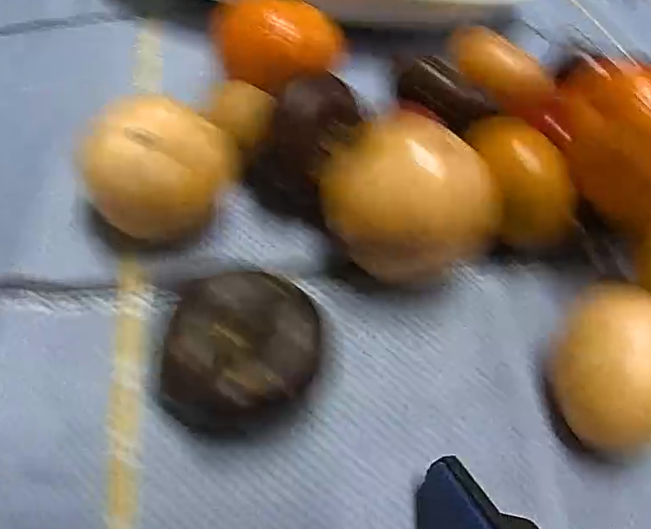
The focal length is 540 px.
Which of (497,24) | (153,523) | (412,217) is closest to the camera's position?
(153,523)

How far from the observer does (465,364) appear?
0.477 feet

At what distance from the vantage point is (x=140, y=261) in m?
0.147

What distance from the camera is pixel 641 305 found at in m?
0.134

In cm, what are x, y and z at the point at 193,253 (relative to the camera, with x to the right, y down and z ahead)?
(-3.8, -0.3, 15.2)

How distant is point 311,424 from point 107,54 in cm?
18.1

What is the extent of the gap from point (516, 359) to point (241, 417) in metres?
0.085

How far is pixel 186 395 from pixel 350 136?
81 mm

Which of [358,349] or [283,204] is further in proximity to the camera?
[283,204]

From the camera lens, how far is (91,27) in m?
0.225

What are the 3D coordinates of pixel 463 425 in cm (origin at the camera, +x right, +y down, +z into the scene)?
(3.8, 4.1, 13.4)

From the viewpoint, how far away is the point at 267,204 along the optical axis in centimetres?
16.8

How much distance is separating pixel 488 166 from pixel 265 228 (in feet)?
0.231

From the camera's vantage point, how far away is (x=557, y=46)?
0.949 feet

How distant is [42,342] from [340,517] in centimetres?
8.8

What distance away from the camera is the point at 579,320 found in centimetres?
14.1

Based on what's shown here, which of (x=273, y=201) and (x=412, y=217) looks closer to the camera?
(x=412, y=217)

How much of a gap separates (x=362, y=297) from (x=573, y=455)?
7.7 centimetres

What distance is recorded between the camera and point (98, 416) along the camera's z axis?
11.7 cm

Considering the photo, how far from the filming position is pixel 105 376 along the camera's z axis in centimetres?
12.4

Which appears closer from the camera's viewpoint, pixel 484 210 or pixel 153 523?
pixel 153 523

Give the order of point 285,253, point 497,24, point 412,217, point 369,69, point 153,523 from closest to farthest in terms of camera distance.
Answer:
1. point 153,523
2. point 412,217
3. point 285,253
4. point 369,69
5. point 497,24

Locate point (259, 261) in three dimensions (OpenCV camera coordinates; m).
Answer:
(-0.019, -0.001, 0.154)
